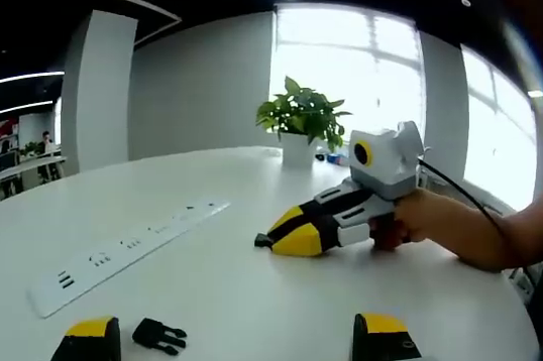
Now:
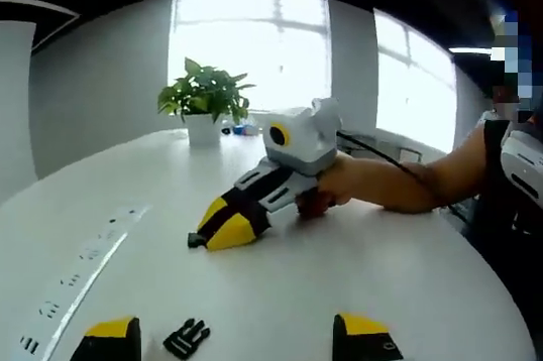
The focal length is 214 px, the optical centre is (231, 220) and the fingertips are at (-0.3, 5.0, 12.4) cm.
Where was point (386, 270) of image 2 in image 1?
[444, 319]
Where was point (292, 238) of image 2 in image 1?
[360, 263]
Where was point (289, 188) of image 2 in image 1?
[365, 208]
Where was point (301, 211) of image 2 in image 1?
[373, 237]
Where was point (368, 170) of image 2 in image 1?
[447, 207]
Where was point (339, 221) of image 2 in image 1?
[412, 260]
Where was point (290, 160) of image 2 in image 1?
[370, 181]
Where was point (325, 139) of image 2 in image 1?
[407, 164]
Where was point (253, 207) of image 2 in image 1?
[327, 221]
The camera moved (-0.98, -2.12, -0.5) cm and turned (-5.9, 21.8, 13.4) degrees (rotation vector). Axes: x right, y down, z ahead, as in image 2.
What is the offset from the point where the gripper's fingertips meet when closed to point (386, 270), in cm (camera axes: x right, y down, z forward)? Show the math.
Same point in image 1: (444, 319)
Lens distortion: too large to triangulate
Depth ≈ 18.7 cm
Right of the camera ≈ 17.1 cm
Down from the camera ≈ 5.6 cm
From the fingertips = (right, down, depth) − fingertips = (17.1, 5.6, 18.7) − (-0.3, 5.0, 12.4) = (17.4, 0.6, 6.3) cm
Between the fingers? no
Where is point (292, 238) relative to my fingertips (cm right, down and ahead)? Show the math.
Same point in image 1: (360, 263)
Lens distortion: too large to triangulate
Depth ≈ 24.7 cm
Right of the camera ≈ 7.2 cm
Down from the camera ≈ 2.2 cm
From the fingertips = (right, down, depth) − fingertips = (7.2, 2.2, 24.7) − (-0.3, 5.0, 12.4) = (7.5, -2.8, 12.3) cm
Between the fingers? no
